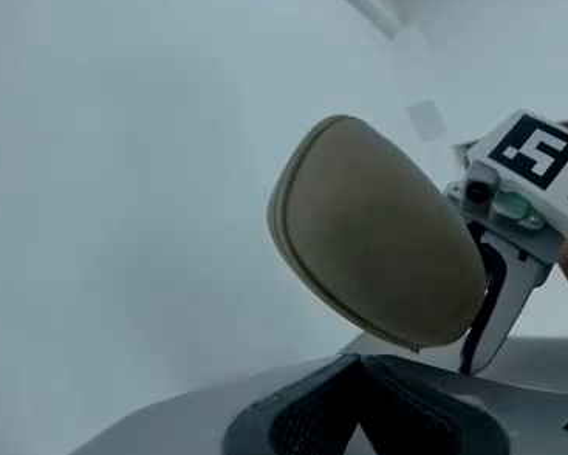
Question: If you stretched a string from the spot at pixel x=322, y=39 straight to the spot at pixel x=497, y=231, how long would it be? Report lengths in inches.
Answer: Somewhere around 32.6 in.

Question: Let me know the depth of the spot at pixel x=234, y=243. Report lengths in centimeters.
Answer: I'd say 44.7 cm.

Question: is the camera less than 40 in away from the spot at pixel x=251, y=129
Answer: yes

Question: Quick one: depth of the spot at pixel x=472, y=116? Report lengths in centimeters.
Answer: Roughly 89.5 cm from the viewpoint.

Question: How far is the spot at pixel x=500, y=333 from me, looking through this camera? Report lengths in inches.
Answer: Close to 3.6 in.

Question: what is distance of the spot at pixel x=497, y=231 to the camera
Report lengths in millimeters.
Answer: About 117 mm from the camera.

